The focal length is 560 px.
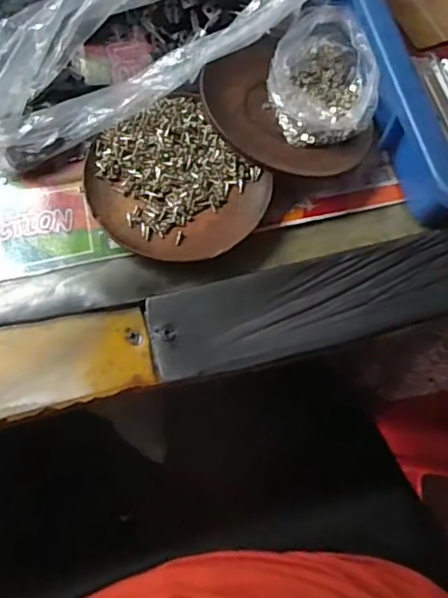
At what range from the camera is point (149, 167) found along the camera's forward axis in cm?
34.5

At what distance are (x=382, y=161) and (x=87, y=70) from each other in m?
0.214

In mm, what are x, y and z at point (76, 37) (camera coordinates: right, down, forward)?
(-99, -177, 344)

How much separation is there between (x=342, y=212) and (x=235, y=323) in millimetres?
102

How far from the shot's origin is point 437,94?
0.338 meters

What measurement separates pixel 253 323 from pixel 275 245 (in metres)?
0.055

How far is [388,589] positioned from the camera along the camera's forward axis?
399 mm

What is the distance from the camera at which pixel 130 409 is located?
3.181 ft

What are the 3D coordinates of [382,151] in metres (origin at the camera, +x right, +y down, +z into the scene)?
(0.103, -0.100, 0.364)

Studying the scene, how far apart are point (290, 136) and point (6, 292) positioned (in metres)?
0.198

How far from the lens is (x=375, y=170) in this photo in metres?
0.366

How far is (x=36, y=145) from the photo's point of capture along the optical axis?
33.2cm

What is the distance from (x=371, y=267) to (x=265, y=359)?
83 millimetres

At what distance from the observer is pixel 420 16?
38.0 centimetres

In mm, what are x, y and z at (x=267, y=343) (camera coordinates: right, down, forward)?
(23, 21, 332)

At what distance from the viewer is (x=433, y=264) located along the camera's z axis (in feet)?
1.132

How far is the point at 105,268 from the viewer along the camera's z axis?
33.5cm
